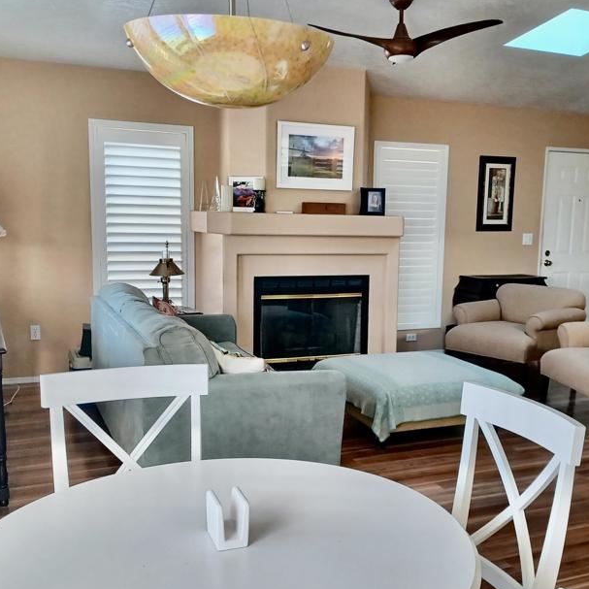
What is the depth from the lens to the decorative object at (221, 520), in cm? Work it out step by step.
Edge pixels: (233, 487), (233, 550)
Actual size across the view: about 12.7 cm
Size in the image = 550 - 487 = 63 px
Focal length: about 720 px
Distance from the camera = focal length * actual size / size in the image = 720 * 12.7 / 63 = 145.1 cm
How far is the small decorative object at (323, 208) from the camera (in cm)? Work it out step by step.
Edge pixels: (301, 208), (346, 208)
Actual size across the view: about 36.7 cm
Size in the image = 346 - 301 = 45 px
Distance from the camera = focal length * actual size / size in the image = 720 * 36.7 / 45 = 587.2 cm
